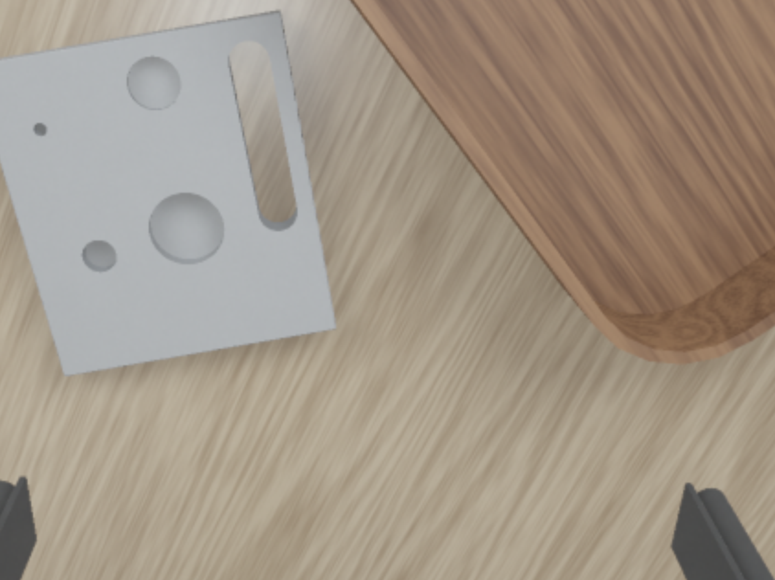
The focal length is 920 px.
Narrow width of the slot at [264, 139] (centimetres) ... 1.4 cm
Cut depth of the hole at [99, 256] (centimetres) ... 0.6 cm
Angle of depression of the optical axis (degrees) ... 68°
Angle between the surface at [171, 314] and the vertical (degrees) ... 90°
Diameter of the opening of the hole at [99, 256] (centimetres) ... 1.2 cm
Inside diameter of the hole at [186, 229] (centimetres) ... 2.7 cm
